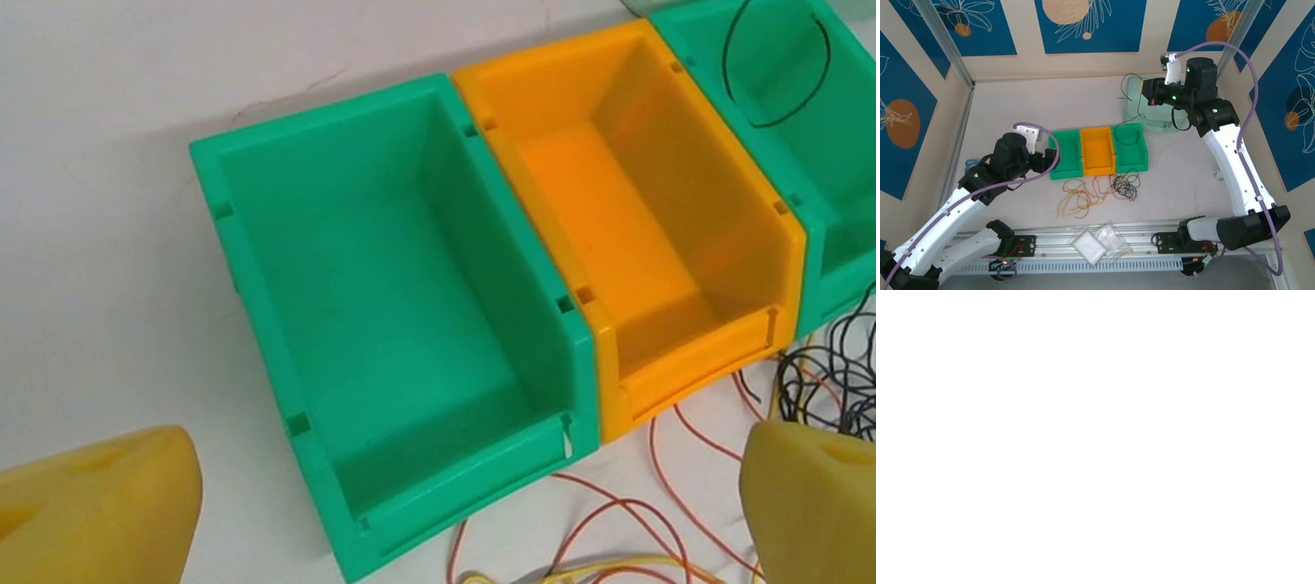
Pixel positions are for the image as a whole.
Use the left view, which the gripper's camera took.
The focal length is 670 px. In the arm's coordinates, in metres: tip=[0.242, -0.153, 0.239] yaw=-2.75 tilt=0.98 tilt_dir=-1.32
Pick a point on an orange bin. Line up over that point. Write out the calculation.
Orange bin: pixel (643, 214)
Where the gripper would land: (370, 537)
Error right in the image ≈ 0.150 m
Error up in the image ≈ 0.173 m
Image right, in the arm's axes = (cos(yaw), sin(yaw)) = (cos(-2.75), sin(-2.75)) = (-0.924, -0.382)
Image up, in the arm's axes = (-sin(yaw), cos(yaw)) = (0.382, -0.924)
Move = error right × image right + error up × image up = 0.150 × (-0.924, -0.382) + 0.173 × (0.382, -0.924) = (-0.073, -0.217) m
New position = tip + move = (0.242, -0.153) + (-0.073, -0.217) = (0.169, -0.370) m
Length of the move = √((-0.073)² + (-0.217)²) = 0.229 m
Lined up before the move (within 0.02 m)? 0.229 ≥ 0.02, so no
